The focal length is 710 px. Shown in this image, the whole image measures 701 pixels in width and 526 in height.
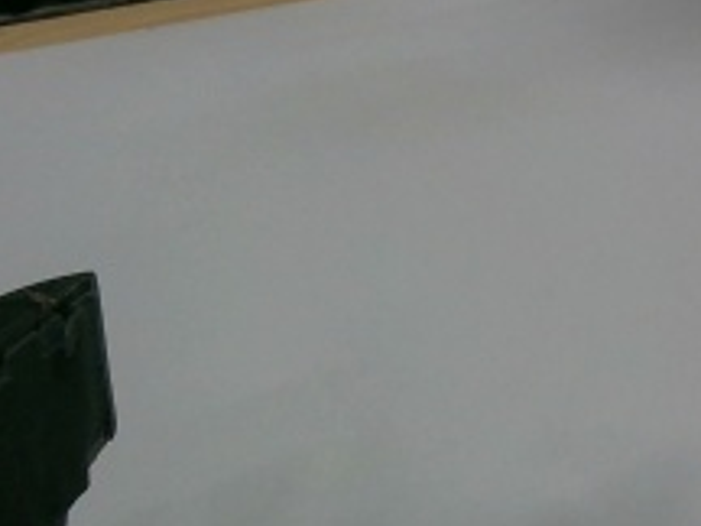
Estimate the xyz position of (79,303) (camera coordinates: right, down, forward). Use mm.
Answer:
(-31, 5, 83)

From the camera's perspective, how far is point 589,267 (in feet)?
0.799

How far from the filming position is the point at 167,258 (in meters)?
0.257

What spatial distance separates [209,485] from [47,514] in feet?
0.368

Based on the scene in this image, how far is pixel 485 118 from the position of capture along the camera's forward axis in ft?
1.067

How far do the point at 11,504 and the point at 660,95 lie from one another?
34.0 centimetres

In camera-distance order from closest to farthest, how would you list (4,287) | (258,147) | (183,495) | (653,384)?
(183,495), (653,384), (4,287), (258,147)

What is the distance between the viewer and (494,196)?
0.278 m

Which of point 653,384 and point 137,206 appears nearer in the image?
point 653,384

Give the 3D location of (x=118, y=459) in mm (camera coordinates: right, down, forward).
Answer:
(-63, 53, 193)

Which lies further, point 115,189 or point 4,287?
point 115,189

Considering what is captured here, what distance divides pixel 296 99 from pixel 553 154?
0.126 m

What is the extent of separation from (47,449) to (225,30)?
0.369 metres

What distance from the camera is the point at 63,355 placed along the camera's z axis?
0.080m

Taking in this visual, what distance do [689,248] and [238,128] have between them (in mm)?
198

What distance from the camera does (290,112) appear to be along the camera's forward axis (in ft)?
1.103

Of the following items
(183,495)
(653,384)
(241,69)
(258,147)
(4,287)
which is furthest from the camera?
(241,69)

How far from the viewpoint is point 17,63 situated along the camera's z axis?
38.5 centimetres

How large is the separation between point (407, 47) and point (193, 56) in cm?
11.5

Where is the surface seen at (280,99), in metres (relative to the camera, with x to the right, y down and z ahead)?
(-0.033, -0.079, 0.346)

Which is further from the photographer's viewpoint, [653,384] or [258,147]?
[258,147]

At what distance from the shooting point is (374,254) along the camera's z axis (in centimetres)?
25.4

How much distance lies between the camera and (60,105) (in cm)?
34.7
